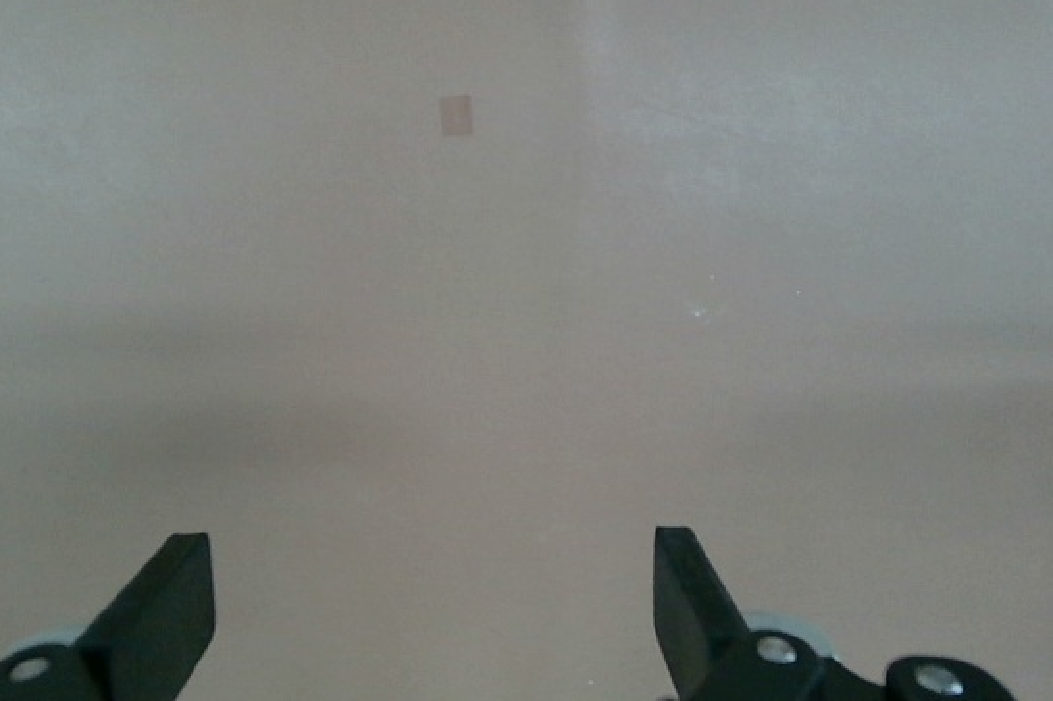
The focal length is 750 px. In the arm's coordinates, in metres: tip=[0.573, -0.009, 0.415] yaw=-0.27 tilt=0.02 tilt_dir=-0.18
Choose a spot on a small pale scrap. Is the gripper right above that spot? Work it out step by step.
Small pale scrap: at (455, 108)
Where the gripper would land: (460, 296)
Gap right in the picture ≈ -0.001 m
Gap up in the picture ≈ 0.145 m
Picture right, in the arm's axes = (cos(yaw), sin(yaw)) = (cos(-0.27), sin(-0.27)) = (0.964, -0.267)
Picture up, in the arm's axes = (-sin(yaw), cos(yaw)) = (0.267, 0.964)
Move = gap right × picture right + gap up × picture up = -0.001 × (0.964, -0.267) + 0.145 × (0.267, 0.964) = (0.038, 0.140) m
Target = tip + move = (0.573, -0.009) + (0.038, 0.140) = (0.611, 0.131) m
Distance to move = √(0.038² + 0.140²) = 0.145 m
Lined up (within 0.02 m)? 0.145 ≥ 0.02, so no
